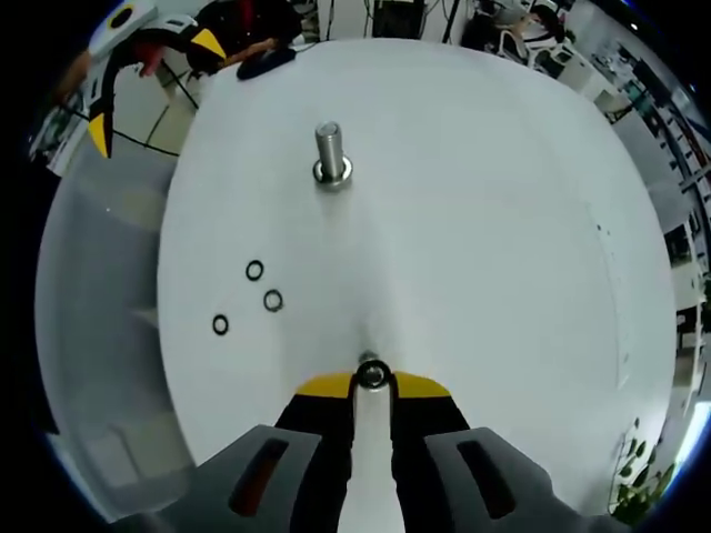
**Compute the depth of the spot at column 546, row 355 in camera coordinates.
A) 54.7cm B) 10.1cm C) 31.1cm D) 17.7cm**
D) 17.7cm

**Let me know the depth of the spot at column 558, row 325.
A) 18.4cm B) 9.6cm**
A) 18.4cm

**What's the distance between the spot at column 496, row 123 and the spot at column 376, row 160?
A) 72.7cm B) 38.1cm C) 19.9cm**
C) 19.9cm

